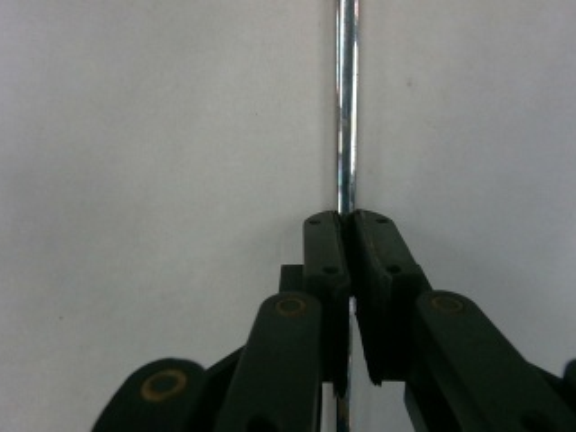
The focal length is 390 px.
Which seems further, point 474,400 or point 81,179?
point 81,179

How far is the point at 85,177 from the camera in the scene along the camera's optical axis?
0.11 metres

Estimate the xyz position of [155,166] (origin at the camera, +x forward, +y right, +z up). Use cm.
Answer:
(10.9, -3.6, 1.4)

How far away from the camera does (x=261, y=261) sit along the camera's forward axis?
111 millimetres

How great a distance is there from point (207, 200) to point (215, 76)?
3.4 cm

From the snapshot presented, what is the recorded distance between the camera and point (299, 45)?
105 millimetres

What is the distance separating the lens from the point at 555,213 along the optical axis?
0.11m

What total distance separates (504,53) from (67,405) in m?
0.16

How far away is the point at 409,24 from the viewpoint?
103 mm

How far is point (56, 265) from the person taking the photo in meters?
0.11

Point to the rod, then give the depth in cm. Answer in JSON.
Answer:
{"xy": [346, 108], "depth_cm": 10.5}

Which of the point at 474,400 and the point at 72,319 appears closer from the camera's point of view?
the point at 474,400

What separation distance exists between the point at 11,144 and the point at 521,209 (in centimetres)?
14.2

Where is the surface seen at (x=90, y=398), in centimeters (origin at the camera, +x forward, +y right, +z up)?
(11.7, -5.7, -5.3)

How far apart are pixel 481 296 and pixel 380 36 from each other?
0.258 feet

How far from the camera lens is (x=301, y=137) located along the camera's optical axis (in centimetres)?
10.7

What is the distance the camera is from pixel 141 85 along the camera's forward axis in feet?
0.35
